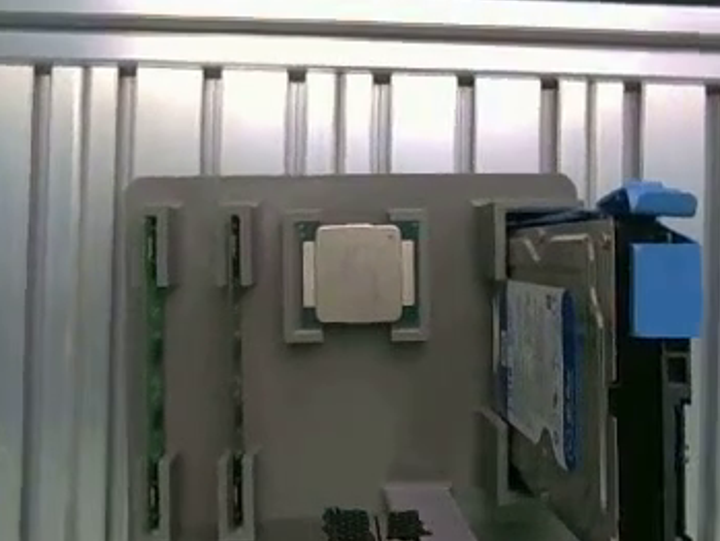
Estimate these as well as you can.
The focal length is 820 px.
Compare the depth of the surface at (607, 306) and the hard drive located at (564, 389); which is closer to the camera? the surface at (607, 306)
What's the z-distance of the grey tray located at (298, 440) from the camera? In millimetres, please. 374 millimetres
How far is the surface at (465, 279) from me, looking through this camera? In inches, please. 14.8 inches
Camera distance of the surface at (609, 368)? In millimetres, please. 233 millimetres
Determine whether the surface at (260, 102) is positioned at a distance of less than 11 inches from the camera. no
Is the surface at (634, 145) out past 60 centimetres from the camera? no
